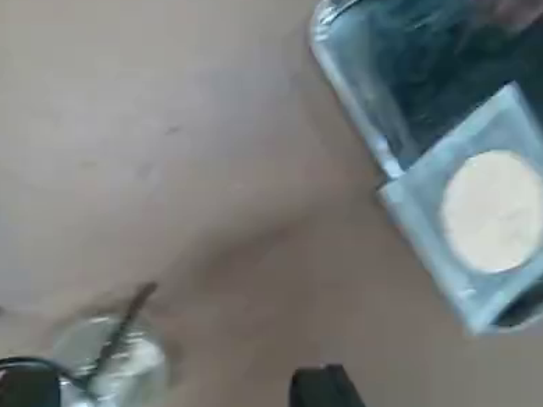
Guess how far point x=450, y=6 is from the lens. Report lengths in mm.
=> 376
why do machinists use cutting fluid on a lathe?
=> It cools and lubricates the cut, so the tool lasts longer and the finish comes out better.
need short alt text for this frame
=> Blurry wrist-cam view of a brown tabletop
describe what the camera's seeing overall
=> It's a blurry view of a mostly bare brownish surface. A shiny-rimmed tray-like item sits at the upper right with a square piece holding a pale round shape overlapping it, and a clear round container with a dark stick is at the lower left. Dark gripper parts poke in along the bottom edge.
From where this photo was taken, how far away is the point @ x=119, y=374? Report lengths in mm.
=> 373
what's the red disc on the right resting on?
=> The disc on the right is cream, not red, and it's on a bluish-grey square piece.
